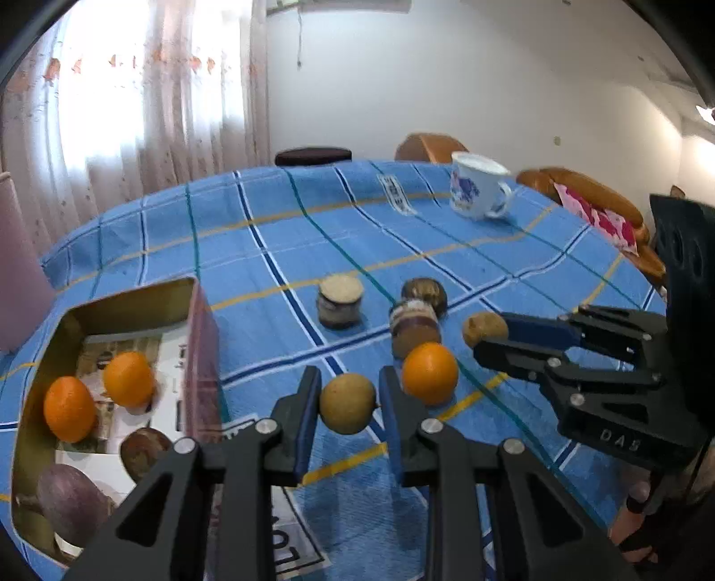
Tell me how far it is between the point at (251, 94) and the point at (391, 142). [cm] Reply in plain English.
The point at (391, 142) lies at a distance from the point at (251, 94) of about 128.4 cm.

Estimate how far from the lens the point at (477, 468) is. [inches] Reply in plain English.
The range from the camera to the point at (477, 468) is 2.4 in.

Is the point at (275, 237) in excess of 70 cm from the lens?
no

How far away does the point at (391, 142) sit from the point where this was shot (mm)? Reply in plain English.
The distance from the camera to the point at (391, 142) is 2117 mm.

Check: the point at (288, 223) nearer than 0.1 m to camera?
no

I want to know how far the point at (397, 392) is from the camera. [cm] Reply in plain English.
The point at (397, 392) sits 9.8 cm from the camera.

